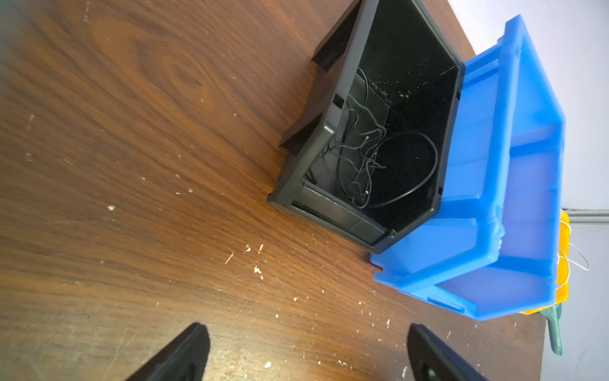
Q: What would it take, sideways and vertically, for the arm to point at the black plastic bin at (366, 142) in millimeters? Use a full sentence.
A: For a straight-on approach to the black plastic bin at (366, 142), shift the end effector 71 mm right and 40 mm up.
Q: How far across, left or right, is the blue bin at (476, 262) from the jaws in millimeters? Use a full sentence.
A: Centering the tool tip on the blue bin at (476, 262) calls for a sideways translation of 120 mm right.
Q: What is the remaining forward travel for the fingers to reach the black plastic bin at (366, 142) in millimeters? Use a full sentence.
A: Moving straight along its axis, the tool tip reaches the level of the black plastic bin at (366, 142) after 185 mm.
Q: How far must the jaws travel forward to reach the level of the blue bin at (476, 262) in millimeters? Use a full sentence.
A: Only counting the approach direction, the blue bin at (476, 262) is forward of the fingertip plane by 54 mm.
